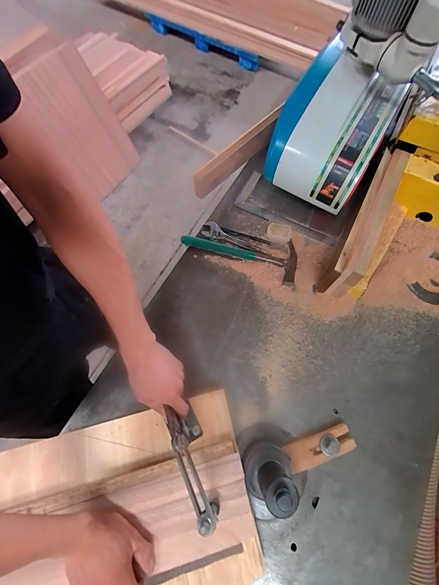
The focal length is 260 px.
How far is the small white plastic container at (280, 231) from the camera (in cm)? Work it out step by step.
Edges: (266, 230), (291, 235)
Real size parallel to the image plane: about 6.7 cm
Apparent size = sqrt((291 - 266)^2 + (235 - 230)^2) = 25 px
Distance = focal length * real size / apparent size = 260 * 6.7 / 25 = 69.7 cm
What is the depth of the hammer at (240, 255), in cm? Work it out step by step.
Edges: (181, 243), (296, 256)
Real size parallel to the image plane: about 29.1 cm
Apparent size = sqrt((296 - 181)^2 + (256 - 243)^2) = 116 px
Distance = focal length * real size / apparent size = 260 * 29.1 / 116 = 65.2 cm
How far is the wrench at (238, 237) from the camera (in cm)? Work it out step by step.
Edges: (200, 229), (271, 253)
Real size parallel to the image plane: about 18.9 cm
Apparent size = sqrt((271 - 200)^2 + (253 - 229)^2) = 75 px
Distance = focal length * real size / apparent size = 260 * 18.9 / 75 = 65.5 cm
